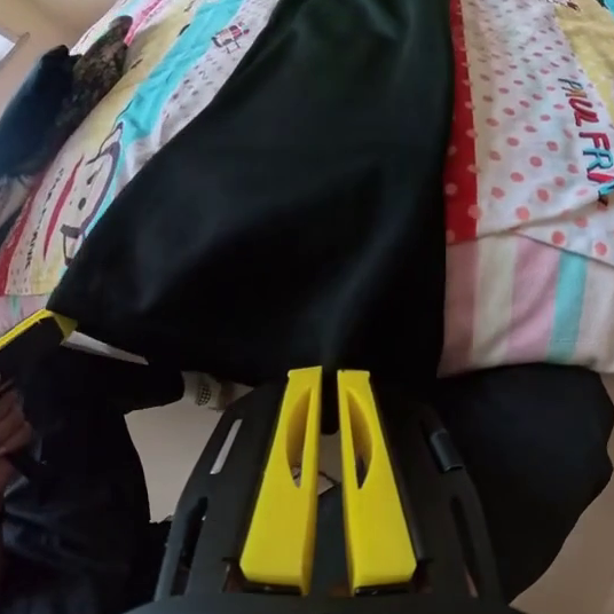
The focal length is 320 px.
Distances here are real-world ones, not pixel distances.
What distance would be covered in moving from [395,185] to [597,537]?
1.09 metres

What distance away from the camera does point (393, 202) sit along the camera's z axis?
20.1cm

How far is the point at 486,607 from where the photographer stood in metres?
0.03

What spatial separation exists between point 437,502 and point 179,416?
120.5cm

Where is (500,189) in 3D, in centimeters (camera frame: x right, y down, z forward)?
(12.8, -8.7, 19.3)

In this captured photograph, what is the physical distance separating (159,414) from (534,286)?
1258mm

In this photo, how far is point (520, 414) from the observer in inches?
7.13

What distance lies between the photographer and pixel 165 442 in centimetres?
108.6

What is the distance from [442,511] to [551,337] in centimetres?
18.8

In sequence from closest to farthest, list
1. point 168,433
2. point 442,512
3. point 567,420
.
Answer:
1. point 442,512
2. point 567,420
3. point 168,433

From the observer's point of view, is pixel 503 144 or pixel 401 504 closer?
pixel 401 504

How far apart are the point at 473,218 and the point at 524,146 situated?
8.4 centimetres

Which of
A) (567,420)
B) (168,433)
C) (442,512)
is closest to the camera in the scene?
(442,512)

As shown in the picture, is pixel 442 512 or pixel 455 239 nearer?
pixel 442 512

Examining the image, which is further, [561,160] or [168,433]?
[168,433]

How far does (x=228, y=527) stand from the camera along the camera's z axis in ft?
0.19

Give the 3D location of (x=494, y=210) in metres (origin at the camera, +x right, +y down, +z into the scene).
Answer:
(0.121, -0.069, 0.190)

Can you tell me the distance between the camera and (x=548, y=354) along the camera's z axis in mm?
187

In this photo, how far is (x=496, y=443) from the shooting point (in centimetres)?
17.8

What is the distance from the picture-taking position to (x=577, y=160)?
182mm

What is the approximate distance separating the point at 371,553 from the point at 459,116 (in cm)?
28.3

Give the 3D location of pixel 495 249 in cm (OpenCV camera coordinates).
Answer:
(12.2, -4.3, 19.1)

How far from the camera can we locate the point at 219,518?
2.36 inches
